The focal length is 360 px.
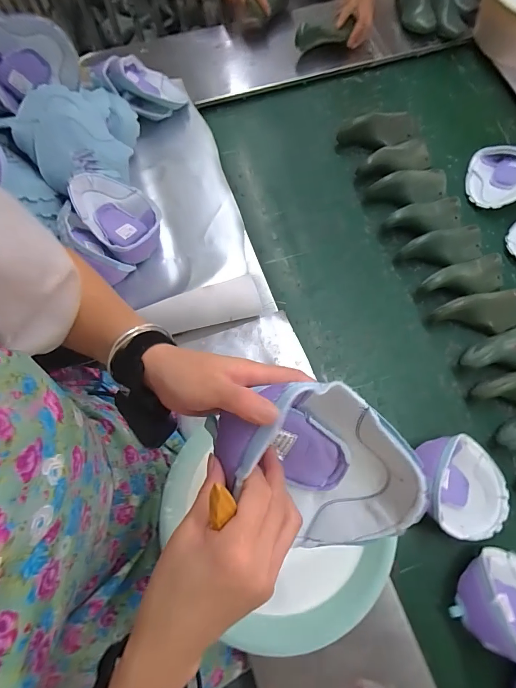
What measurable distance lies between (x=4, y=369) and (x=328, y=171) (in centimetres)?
80.5

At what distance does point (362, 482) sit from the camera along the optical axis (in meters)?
0.305

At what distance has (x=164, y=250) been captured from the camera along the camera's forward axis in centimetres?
73.9

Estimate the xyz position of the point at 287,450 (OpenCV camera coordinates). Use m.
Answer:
(0.026, 0.092, 0.304)

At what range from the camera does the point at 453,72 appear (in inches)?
36.94

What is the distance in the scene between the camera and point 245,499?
246 millimetres

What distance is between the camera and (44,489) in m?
0.252

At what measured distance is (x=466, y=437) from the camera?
590mm

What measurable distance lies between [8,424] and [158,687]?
0.627ft

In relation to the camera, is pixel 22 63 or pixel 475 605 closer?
pixel 475 605

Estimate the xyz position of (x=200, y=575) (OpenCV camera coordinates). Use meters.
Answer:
(-0.036, 0.145, 0.222)

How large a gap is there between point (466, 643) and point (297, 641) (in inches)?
12.85

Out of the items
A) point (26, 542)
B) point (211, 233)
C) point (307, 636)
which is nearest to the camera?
point (26, 542)

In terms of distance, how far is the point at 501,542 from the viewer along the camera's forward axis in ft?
1.886

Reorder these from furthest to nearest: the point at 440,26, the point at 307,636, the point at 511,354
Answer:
the point at 440,26 > the point at 511,354 > the point at 307,636

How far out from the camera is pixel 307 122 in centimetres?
86.9

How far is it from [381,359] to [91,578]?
56.0 centimetres

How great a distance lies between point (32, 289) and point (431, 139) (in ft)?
3.052

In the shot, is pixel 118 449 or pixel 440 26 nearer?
pixel 118 449

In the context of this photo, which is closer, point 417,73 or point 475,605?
point 475,605

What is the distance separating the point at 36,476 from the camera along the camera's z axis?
0.249 metres

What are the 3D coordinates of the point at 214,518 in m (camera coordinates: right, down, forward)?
(-0.028, 0.114, 0.232)

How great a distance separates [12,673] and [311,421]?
254 millimetres
